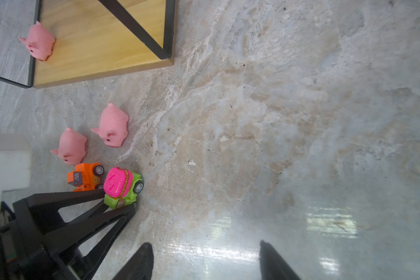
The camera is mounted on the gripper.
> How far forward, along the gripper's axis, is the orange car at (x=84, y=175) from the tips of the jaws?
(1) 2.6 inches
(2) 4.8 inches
2
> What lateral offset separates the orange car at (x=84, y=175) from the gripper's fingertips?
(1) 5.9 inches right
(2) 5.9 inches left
2
